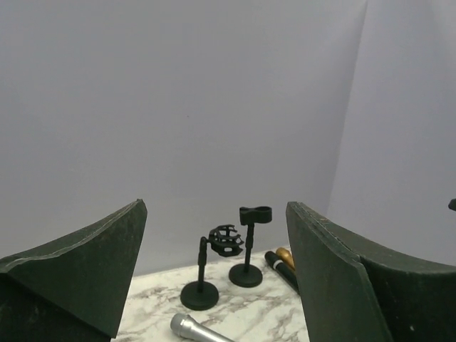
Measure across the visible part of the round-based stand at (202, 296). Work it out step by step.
Physical size: about 10.6 cm
Opposite edges: (180, 296), (218, 296)
Apparent size = 218 - 180 = 38 px
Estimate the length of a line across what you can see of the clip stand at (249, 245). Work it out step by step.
Physical size: about 24.9 cm
Opposite edges: (244, 286), (255, 207)
Apparent size = sqrt((255 - 244)^2 + (286 - 207)^2) = 80 px
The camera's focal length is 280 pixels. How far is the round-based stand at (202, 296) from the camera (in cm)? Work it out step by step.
Depth = focal length * physical size / apparent size = 280 * 10.6 / 38 = 78.1 cm
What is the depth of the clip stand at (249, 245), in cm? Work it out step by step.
Depth = focal length * physical size / apparent size = 280 * 24.9 / 80 = 87.2 cm
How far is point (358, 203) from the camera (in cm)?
104.0
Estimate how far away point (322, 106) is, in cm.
100.8
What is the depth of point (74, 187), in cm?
71.7
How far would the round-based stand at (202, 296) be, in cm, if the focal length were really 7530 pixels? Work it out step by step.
Depth = focal length * physical size / apparent size = 7530 * 10.6 / 38 = 2100.5 cm
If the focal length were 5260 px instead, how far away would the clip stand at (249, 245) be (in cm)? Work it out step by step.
Depth = focal length * physical size / apparent size = 5260 * 24.9 / 80 = 1637.2 cm
